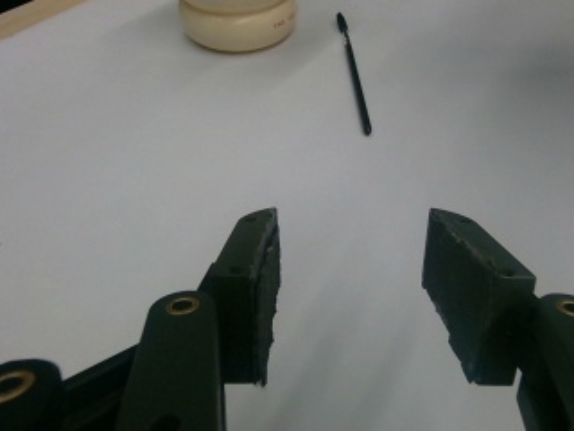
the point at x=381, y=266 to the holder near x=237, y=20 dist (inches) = 9
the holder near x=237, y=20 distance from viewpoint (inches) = 12
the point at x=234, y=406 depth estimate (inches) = 7
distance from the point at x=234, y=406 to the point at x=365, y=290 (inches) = 3
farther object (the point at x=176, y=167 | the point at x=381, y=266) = point at x=176, y=167
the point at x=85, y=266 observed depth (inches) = 8
